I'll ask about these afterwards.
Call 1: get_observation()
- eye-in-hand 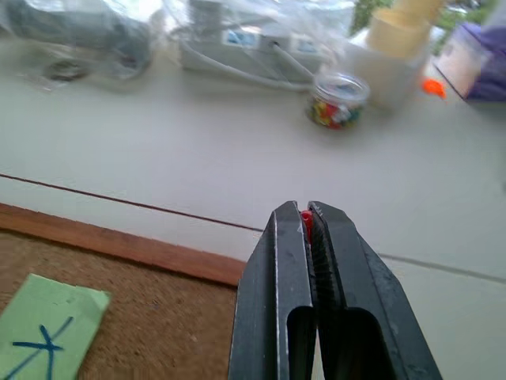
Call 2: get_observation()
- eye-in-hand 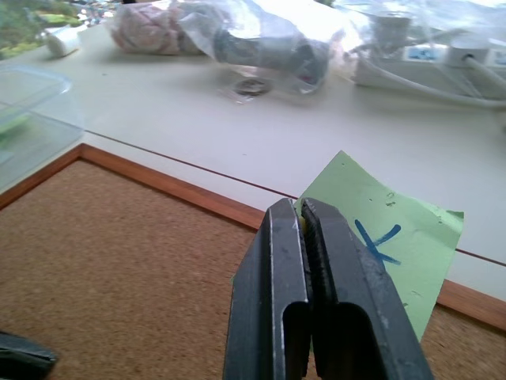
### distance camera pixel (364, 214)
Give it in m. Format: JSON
{"answer_m": 0.115}

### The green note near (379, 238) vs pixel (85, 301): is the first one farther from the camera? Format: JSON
{"answer": false}

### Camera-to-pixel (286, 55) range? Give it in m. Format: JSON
{"answer_m": 0.378}

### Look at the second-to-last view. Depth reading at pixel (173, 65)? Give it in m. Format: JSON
{"answer_m": 0.381}

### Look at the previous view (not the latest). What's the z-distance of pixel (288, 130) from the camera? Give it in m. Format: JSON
{"answer_m": 0.322}

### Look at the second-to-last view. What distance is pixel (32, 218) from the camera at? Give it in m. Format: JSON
{"answer_m": 0.210}

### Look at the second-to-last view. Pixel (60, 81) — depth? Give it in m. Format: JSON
{"answer_m": 0.334}

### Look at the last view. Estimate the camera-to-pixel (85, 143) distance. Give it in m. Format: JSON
{"answer_m": 0.345}

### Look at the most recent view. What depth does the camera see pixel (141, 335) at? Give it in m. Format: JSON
{"answer_m": 0.180}

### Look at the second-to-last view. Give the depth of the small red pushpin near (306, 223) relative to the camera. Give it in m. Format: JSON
{"answer_m": 0.085}

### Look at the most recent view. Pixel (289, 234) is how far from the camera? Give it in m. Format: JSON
{"answer_m": 0.074}

